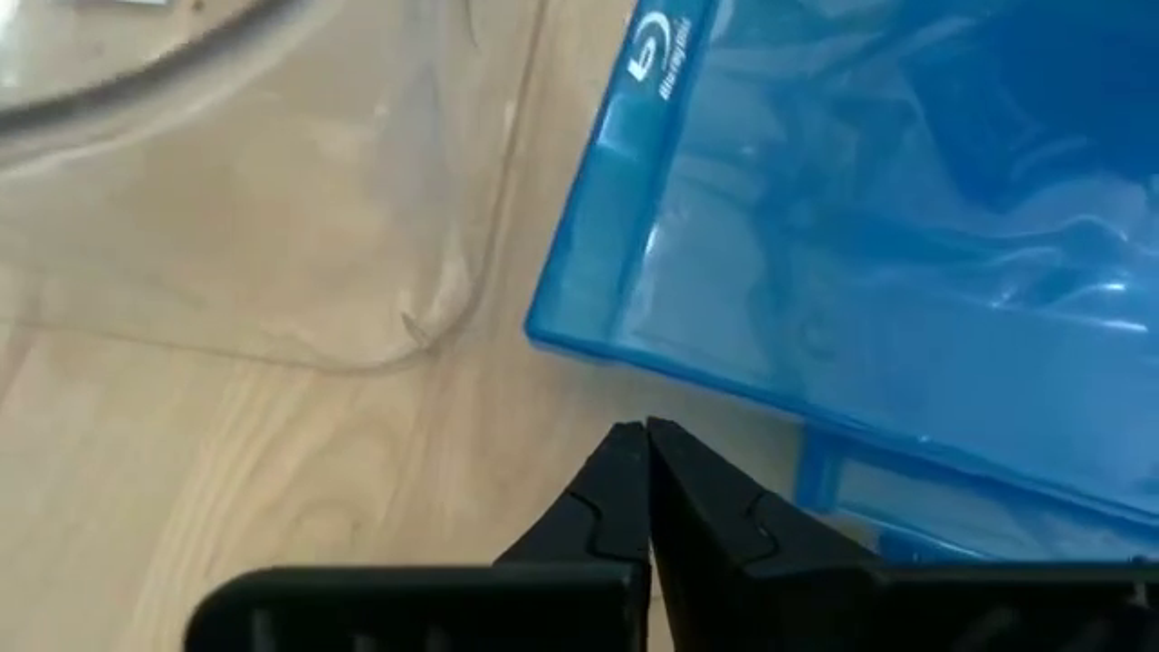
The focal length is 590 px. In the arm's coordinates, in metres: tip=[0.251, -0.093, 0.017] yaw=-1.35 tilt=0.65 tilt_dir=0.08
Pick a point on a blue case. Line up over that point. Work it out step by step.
Blue case: pixel (855, 247)
Spot straight below the gripper: (619, 447)
Error right in the image: about 0.059 m
Error up in the image: about 0.049 m
Image right, in the arm's axes = (cos(yaw), sin(yaw)) = (cos(-1.35), sin(-1.35)) = (0.219, -0.976)
Image up, in the arm's axes = (-sin(yaw), cos(yaw)) = (0.976, 0.219)
Move = error right * image right + error up * image up = 0.059 * (0.219, -0.976) + 0.049 * (0.976, 0.219) = (0.061, -0.047) m
Target = tip + move = (0.251, -0.093) + (0.061, -0.047) = (0.312, -0.140) m
Distance to move = sqrt(0.061^2 + (-0.047)^2) = 0.077 m
Lined up to begin with (within 0.02 m)? 0.077 >= 0.02, so no
